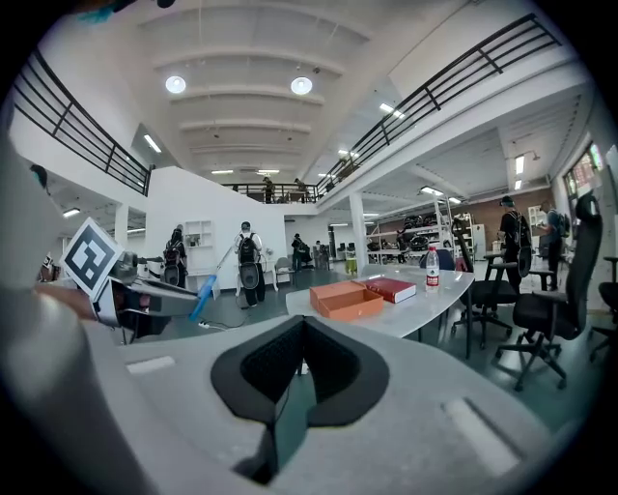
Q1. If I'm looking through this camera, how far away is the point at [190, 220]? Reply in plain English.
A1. Looking through the camera, the point at [190, 220] is about 3062 millimeters away.

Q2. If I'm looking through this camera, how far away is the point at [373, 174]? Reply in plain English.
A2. Looking through the camera, the point at [373, 174] is about 2924 millimeters away.

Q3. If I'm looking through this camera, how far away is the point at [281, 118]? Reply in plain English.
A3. Looking through the camera, the point at [281, 118] is about 4020 millimeters away.

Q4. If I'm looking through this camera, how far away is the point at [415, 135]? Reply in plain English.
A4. Looking through the camera, the point at [415, 135] is about 1736 millimeters away.

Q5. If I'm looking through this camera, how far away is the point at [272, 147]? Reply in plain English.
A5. Looking through the camera, the point at [272, 147] is about 5229 millimeters away.

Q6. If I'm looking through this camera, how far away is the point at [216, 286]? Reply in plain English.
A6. Looking through the camera, the point at [216, 286] is about 3147 millimeters away.

